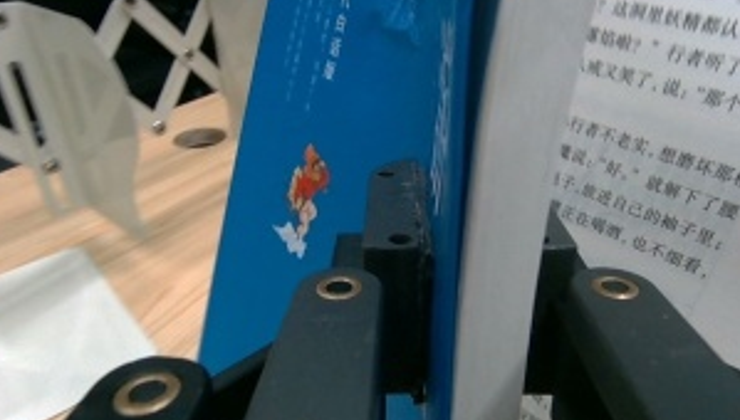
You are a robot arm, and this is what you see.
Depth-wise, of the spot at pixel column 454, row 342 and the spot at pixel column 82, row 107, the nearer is the spot at pixel column 454, row 342.
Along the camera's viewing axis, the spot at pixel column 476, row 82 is 62 mm out.
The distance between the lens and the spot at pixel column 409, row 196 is 102 mm.
